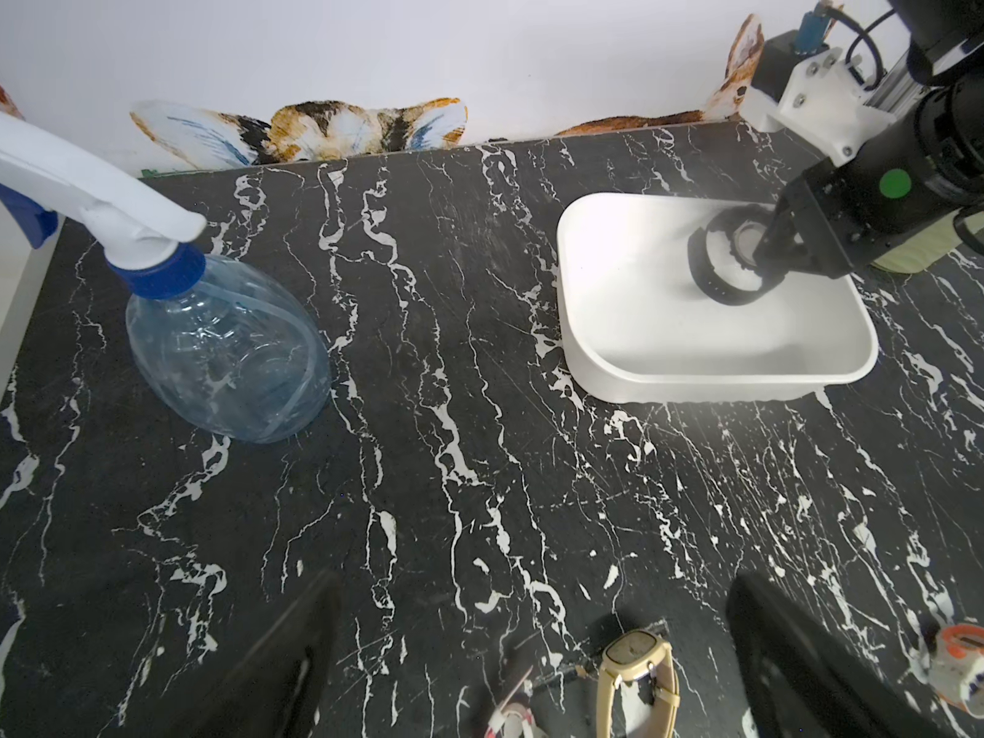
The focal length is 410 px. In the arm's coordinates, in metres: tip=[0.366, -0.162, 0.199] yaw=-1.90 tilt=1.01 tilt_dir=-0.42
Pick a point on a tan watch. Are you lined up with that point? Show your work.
Tan watch: at (636, 657)
Spot straight below the gripper: (493, 609)
Gap right in the picture: about 0.081 m
Gap up in the picture: about -0.023 m
Picture right, in the arm's axes = (cos(yaw), sin(yaw)) = (cos(-1.90), sin(-1.90)) = (-0.323, -0.946)
Picture up, in the arm's axes = (-sin(yaw), cos(yaw)) = (0.946, -0.323)
Move = gap right * picture right + gap up * picture up = 0.081 * (-0.323, -0.946) + (-0.023) * (0.946, -0.323) = (-0.048, -0.069) m
Target = tip + move = (0.366, -0.162) + (-0.048, -0.069) = (0.318, -0.231) m
Length of the move = sqrt((-0.048)^2 + (-0.069)^2) = 0.084 m
Lined up (within 0.02 m)? 0.084 >= 0.02, so no
